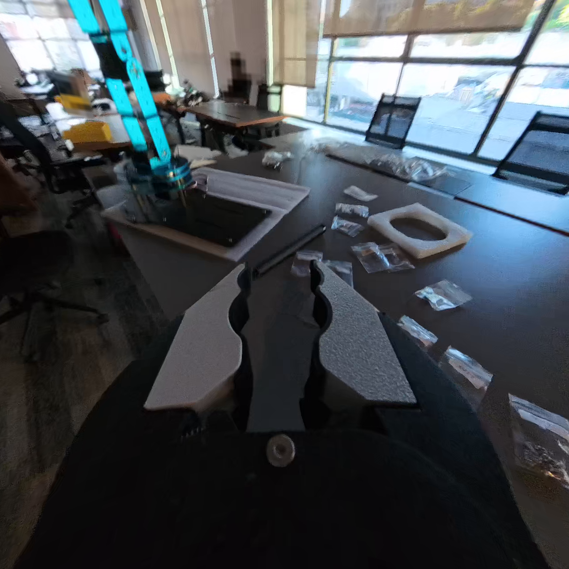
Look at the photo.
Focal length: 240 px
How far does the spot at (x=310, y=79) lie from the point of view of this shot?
398.1 centimetres

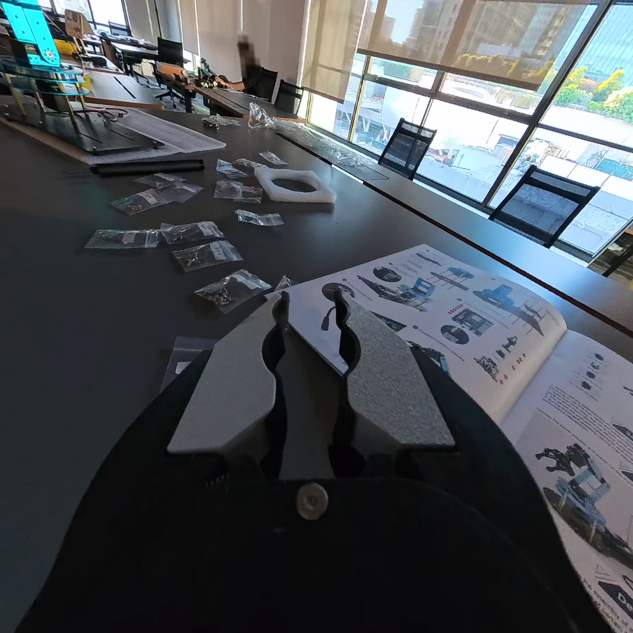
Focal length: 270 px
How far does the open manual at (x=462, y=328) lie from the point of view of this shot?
25.5 centimetres

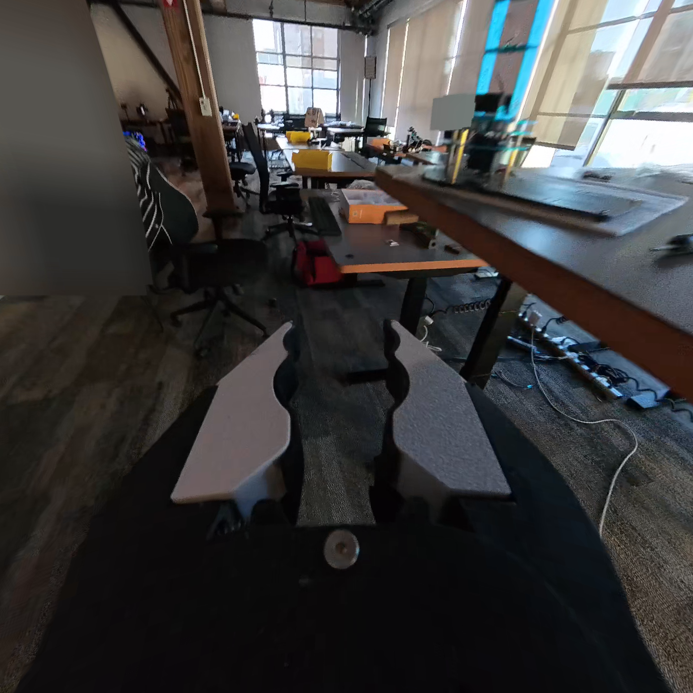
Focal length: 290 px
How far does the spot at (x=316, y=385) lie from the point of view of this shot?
153.3 centimetres

